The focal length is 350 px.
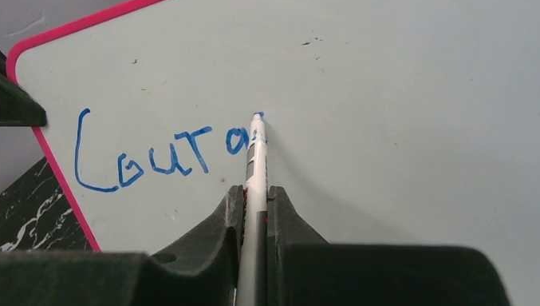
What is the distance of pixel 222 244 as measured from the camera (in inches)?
3.25

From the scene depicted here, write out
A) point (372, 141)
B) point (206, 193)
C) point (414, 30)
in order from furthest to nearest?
point (206, 193) → point (372, 141) → point (414, 30)

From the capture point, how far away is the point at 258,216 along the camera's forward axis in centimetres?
11.5

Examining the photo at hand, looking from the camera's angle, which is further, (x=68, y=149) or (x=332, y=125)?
(x=68, y=149)

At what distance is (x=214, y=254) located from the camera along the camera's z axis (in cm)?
7.5

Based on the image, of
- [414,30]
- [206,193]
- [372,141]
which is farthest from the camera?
[206,193]

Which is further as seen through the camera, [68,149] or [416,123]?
[68,149]

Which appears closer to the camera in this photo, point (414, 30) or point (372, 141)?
point (414, 30)

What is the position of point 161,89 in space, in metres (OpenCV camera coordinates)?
(-0.064, -0.037, 0.205)

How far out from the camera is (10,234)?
49.9cm

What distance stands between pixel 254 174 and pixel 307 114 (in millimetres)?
57

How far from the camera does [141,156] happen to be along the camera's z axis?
22.7 centimetres

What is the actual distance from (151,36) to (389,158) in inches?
5.84

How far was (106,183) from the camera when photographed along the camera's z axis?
0.795 ft

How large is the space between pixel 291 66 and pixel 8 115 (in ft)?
0.62

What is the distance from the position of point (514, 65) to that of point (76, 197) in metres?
0.28

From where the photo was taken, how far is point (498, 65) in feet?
0.52

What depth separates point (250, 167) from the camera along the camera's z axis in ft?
0.51

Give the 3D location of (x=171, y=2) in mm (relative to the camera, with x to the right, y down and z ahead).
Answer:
(-52, -80, 185)

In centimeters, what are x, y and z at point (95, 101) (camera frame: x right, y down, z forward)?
(-11.1, -3.2, 22.0)

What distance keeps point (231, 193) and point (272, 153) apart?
0.246 feet

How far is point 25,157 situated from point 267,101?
59.0 cm

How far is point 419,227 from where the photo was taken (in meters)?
0.20
